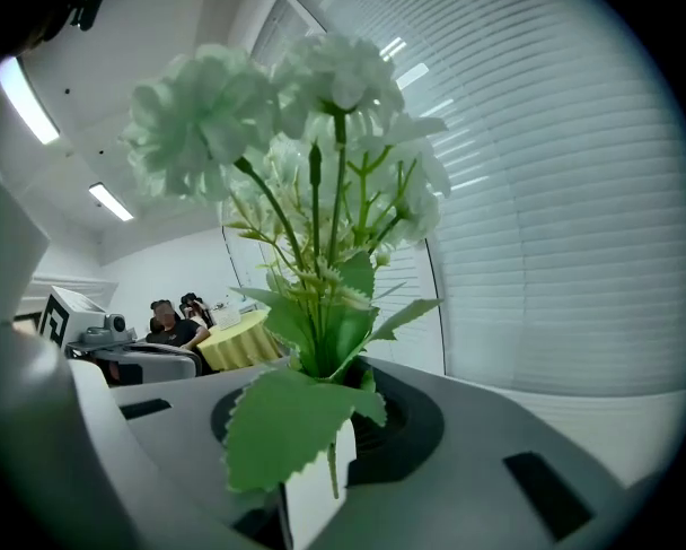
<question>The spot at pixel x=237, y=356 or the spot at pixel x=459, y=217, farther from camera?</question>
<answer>The spot at pixel x=237, y=356.</answer>
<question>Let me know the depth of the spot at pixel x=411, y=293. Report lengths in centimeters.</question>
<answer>37.5 centimeters.</answer>
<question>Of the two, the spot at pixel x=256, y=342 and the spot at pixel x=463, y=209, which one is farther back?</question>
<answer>The spot at pixel x=256, y=342.</answer>
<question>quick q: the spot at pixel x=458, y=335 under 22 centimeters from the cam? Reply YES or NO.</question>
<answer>NO.</answer>
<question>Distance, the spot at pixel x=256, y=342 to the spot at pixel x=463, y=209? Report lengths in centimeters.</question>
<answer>166.7 centimeters.</answer>
